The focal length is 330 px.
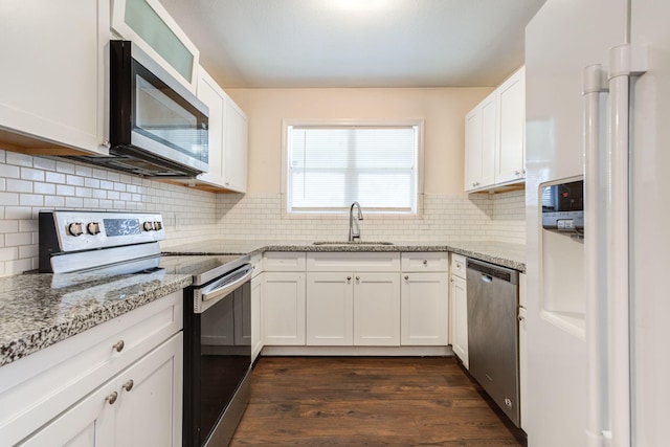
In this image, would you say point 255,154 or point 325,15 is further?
point 255,154

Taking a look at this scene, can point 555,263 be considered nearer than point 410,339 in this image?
Yes

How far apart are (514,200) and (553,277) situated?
1907 millimetres

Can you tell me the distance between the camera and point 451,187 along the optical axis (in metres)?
3.22

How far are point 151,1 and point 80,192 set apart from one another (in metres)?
0.92

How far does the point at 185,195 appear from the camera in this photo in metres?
2.65

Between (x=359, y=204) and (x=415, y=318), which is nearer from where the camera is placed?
(x=415, y=318)

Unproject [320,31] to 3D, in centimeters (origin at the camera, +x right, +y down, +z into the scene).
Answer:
(-10, -130, 226)

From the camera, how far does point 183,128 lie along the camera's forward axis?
169 cm

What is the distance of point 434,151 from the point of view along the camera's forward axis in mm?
3223

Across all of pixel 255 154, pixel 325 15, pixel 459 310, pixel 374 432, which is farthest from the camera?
pixel 255 154

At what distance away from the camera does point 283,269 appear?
266 centimetres

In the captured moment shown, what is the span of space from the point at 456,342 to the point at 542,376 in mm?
1518

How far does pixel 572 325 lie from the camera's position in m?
0.97

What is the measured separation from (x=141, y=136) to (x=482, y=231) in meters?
2.90

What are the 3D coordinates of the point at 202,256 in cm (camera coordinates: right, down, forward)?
(-76, 19, 190)

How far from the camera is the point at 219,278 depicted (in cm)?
147

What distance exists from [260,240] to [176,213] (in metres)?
0.88

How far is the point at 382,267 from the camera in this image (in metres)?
2.65

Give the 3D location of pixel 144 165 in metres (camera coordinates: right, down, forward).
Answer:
(-0.95, -0.29, 1.67)

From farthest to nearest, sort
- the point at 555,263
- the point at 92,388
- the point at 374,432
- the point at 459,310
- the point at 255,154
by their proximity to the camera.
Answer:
the point at 255,154 > the point at 459,310 > the point at 374,432 > the point at 555,263 > the point at 92,388

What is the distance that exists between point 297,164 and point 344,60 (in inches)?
41.7

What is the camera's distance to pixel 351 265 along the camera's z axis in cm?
265
